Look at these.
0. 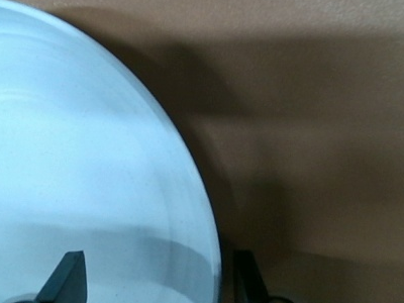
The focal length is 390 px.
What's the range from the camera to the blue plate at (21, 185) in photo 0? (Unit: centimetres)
Approx. 18.4 cm
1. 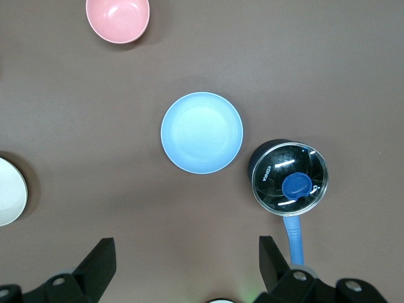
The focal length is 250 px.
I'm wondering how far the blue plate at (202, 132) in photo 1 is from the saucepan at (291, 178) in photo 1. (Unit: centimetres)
Approx. 23.9 cm
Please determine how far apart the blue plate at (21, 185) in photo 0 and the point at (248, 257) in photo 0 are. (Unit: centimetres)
Approx. 11.1 cm
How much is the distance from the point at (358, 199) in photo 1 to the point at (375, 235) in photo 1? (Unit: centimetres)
Approx. 11.7 cm
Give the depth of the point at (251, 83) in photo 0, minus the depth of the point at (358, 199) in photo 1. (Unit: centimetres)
-49.3 cm
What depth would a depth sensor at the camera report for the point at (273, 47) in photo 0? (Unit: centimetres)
Approx. 13.7 cm
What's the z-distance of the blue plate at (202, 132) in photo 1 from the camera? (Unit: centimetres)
Approx. 61.3 cm
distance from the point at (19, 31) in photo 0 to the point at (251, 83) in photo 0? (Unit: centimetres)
Approx. 9.5 cm
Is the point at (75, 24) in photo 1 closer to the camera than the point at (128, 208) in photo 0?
No
